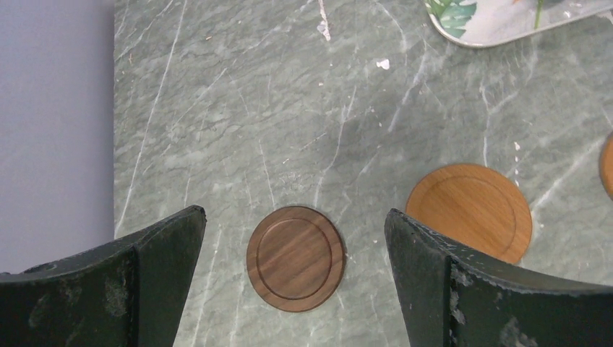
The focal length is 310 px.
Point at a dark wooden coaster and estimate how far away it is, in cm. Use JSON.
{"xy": [607, 152], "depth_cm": 22.6}
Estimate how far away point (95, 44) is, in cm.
42.2
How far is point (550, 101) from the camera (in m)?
0.250
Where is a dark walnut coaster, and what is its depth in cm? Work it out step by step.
Pixel: (294, 249)
Opposite edges: (259, 294), (331, 223)
Size in the image = sqrt((331 - 259)**2 + (294 - 223)**2) = 101 px
True size ~ 8.9 cm
Depth = focal length * true size / size in the image = 310 * 8.9 / 101 = 27.3 cm
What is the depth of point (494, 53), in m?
0.272
